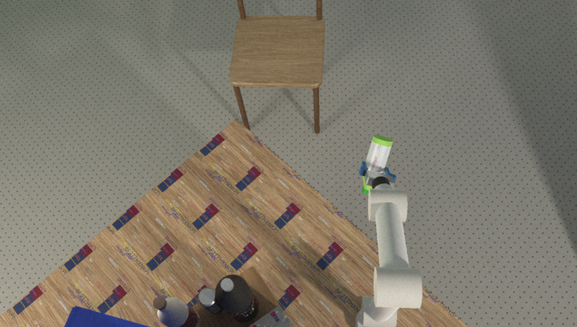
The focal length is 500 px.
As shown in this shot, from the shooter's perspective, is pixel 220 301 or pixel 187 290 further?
pixel 187 290

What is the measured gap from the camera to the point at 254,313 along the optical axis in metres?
1.473

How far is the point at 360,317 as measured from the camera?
1462 mm

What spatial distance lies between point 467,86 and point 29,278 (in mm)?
2486

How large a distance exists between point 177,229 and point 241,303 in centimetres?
45.2

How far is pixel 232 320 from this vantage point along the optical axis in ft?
4.972

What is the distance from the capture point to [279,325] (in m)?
1.406

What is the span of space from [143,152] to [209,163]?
1109 millimetres

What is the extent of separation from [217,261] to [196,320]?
7.84 inches

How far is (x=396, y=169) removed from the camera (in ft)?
8.529

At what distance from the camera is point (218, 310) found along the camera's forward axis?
4.883ft

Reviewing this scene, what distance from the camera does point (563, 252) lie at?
2.356 metres

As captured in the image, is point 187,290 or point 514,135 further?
point 514,135

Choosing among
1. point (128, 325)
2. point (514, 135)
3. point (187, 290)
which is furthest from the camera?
point (514, 135)

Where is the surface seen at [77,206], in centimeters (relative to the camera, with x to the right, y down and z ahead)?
(-109.6, 22.1, 262.2)

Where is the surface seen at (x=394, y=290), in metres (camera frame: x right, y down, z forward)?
(0.199, 0.239, 0.949)

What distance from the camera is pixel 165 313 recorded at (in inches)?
50.94

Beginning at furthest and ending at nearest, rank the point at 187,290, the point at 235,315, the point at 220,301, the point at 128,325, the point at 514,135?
1. the point at 514,135
2. the point at 187,290
3. the point at 235,315
4. the point at 220,301
5. the point at 128,325

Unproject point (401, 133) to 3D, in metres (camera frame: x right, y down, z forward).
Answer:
(0.605, -0.158, 2.690)

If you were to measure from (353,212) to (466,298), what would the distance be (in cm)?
64.8

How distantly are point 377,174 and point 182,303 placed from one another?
63.0 centimetres

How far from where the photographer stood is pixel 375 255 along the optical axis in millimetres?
1577
